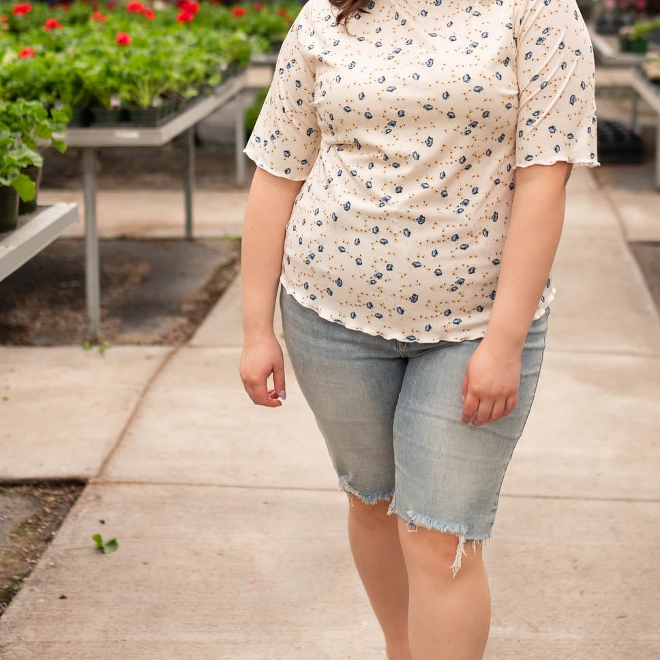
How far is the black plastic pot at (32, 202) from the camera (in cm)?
385.8
